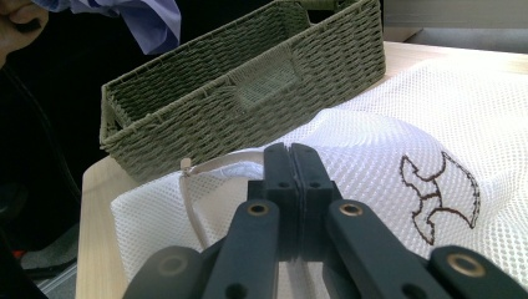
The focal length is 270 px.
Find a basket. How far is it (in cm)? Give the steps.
Position in the image: (228, 91)
Endpoints: (105, 151), (380, 19)
Span in pixels = √((380 - 105)² + (151 - 19)²) = 305 px
True span ≈ 37.4 cm
Distance from the camera = focal length × true span / span in pixels = 270 × 37.4 / 305 = 33.1 cm
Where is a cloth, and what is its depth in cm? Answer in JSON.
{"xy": [422, 121], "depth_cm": 30.1}
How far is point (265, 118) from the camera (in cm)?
34.2
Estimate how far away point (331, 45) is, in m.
0.346
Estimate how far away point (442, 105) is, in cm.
30.7
